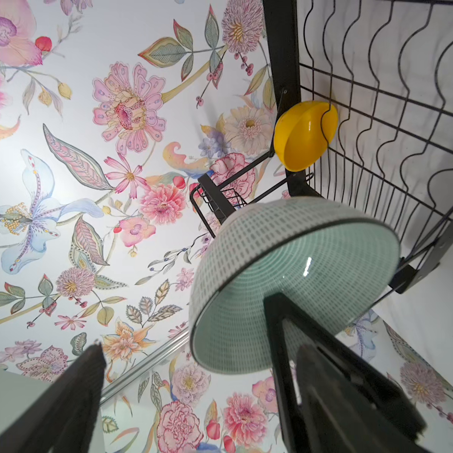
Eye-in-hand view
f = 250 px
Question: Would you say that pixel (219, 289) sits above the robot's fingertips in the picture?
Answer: yes

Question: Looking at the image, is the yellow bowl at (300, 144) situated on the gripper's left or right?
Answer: right

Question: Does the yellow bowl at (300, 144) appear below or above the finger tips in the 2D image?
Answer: above

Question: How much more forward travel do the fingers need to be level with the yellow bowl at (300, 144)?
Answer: approximately 38.7 centimeters

